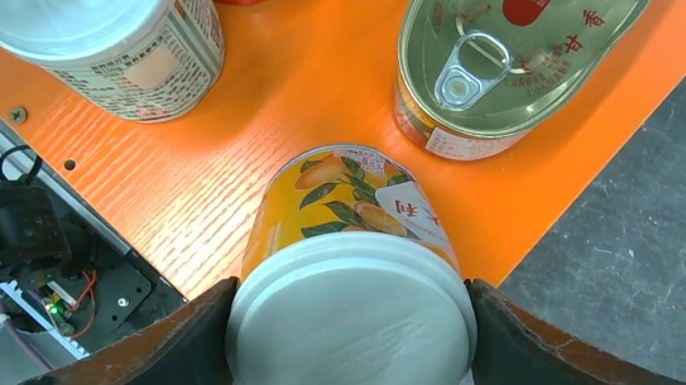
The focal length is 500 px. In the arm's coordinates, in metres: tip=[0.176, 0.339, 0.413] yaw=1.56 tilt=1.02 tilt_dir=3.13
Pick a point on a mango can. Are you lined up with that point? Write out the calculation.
Mango can: pixel (349, 316)
Going straight down, the gripper lands at: (352, 295)
Gap right in the picture ≈ 0.000 m
Gap up in the picture ≈ -0.005 m
Picture right, in the arm's axes = (cos(yaw), sin(yaw)) = (cos(1.56), sin(1.56)) = (0.011, 1.000)
Picture up, in the arm's axes = (-sin(yaw), cos(yaw)) = (-1.000, 0.011)
Move = gap right × picture right + gap up × picture up = 0.000 × (0.011, 1.000) + (-0.005) × (-1.000, 0.011) = (0.005, 0.000) m
New position = tip + move = (0.176, 0.339) + (0.005, 0.000) = (0.181, 0.339) m
Distance to move = √(0.005² + 0.000²) = 0.005 m
Lined up (within 0.02 m)? 0.005 < 0.02, so yes
